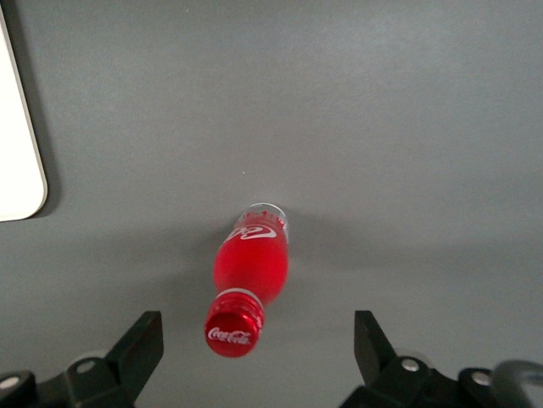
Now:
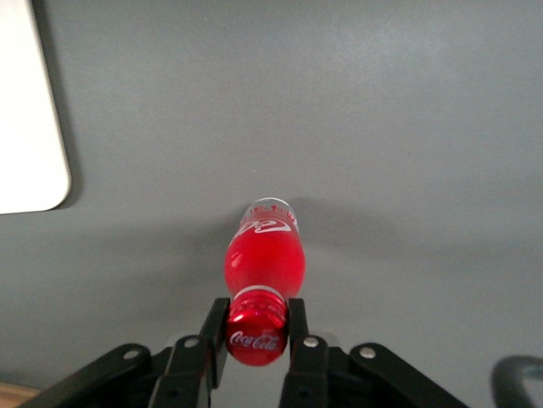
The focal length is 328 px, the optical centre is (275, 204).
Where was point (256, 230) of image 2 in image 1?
[242, 237]
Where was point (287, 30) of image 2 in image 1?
[274, 20]
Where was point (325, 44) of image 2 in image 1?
[316, 34]
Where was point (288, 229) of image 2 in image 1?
[274, 235]
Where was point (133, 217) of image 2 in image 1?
[116, 224]
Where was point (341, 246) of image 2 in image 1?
[339, 252]
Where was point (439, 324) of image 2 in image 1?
[447, 333]
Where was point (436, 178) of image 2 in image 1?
[440, 176]
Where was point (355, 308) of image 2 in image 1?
hidden
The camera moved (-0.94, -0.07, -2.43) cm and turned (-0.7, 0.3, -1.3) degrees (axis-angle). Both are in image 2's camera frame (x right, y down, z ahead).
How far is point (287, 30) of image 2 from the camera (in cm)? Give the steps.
Match in image 1: (274, 20)
Lens distortion: small
With the camera's turn undone = (274, 20) rotated by (0.7, -0.3, 1.3) degrees = (277, 15)
Parallax in y = 15 - 30 = -15 px
Pixels from centre = 15 - 204 = -189 px
Depth = (focal length * move down - pixels from centre * move ahead) / parallax = (328 * (-0.07) - (-189) * (-2.43)) / (-15) = (-22.96 - 459.27) / (-15) = -482.23 / (-15) = 32.1 cm
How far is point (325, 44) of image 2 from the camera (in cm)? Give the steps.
Match in image 1: (316, 34)
Lens distortion: small
With the camera's turn undone = (316, 34) rotated by (0.7, -0.3, 1.3) degrees = (318, 30)
Parallax in y = 30 - 44 = -14 px
Pixels from centre = 30 - 204 = -174 px
Depth = (focal length * move down - pixels from centre * move ahead) / parallax = (328 * (-0.07) - (-174) * (-2.43)) / (-14) = (-22.96 - 422.82) / (-14) = -445.78 / (-14) = 31.8 cm
